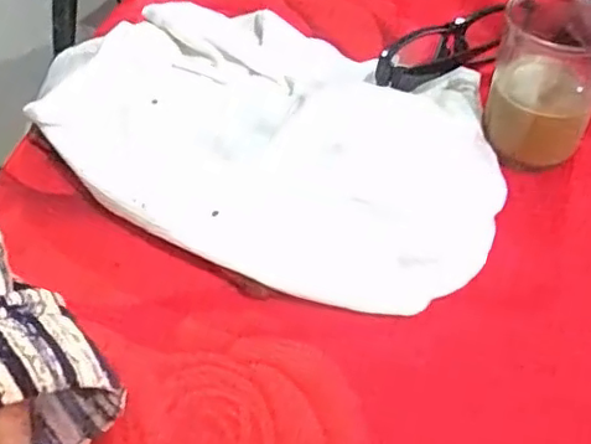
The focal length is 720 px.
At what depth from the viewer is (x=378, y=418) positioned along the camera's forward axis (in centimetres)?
28.5

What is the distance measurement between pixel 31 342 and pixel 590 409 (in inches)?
8.15

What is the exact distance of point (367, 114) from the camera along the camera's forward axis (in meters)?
0.340

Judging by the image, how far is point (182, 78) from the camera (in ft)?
1.220

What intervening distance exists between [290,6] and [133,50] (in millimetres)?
144

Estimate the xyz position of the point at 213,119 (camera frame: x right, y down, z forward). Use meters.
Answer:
(-0.041, -0.051, 0.354)

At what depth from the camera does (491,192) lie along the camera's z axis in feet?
1.115

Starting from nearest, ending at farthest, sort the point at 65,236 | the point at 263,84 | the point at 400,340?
the point at 400,340
the point at 65,236
the point at 263,84

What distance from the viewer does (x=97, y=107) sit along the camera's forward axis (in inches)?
13.80

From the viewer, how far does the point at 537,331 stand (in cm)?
30.7

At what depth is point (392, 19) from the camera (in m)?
0.466

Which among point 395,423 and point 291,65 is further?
point 291,65

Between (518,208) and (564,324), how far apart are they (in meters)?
0.061

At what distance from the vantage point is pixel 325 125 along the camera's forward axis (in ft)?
1.118

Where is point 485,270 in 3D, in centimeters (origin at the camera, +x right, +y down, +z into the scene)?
(8.4, 2.1, 32.4)

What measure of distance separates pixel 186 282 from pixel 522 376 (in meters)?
0.145

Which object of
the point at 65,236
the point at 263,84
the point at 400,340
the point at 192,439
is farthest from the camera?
the point at 263,84

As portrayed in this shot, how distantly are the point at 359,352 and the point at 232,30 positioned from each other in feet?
0.665

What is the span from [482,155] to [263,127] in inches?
4.25

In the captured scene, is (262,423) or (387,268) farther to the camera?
(387,268)

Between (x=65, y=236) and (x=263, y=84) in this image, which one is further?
(x=263, y=84)

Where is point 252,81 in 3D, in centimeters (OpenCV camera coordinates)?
(-2.3, -7.5, 37.8)

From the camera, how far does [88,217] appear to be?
34.8 cm
